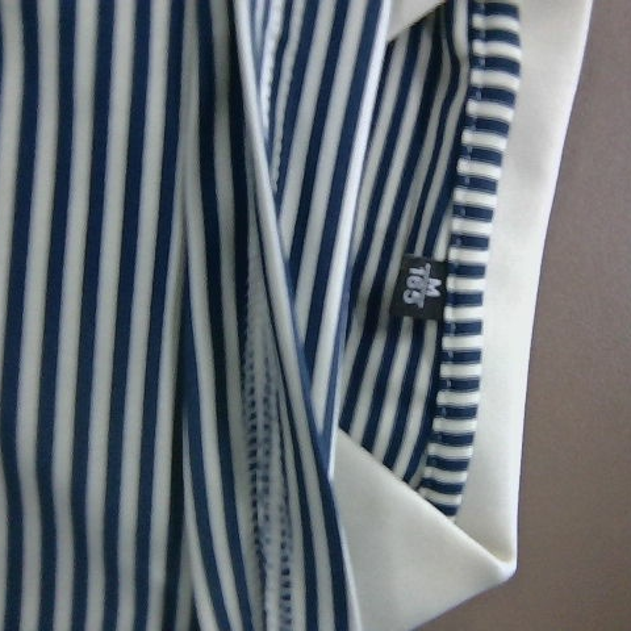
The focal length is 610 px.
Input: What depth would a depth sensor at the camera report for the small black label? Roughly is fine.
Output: 5 inches
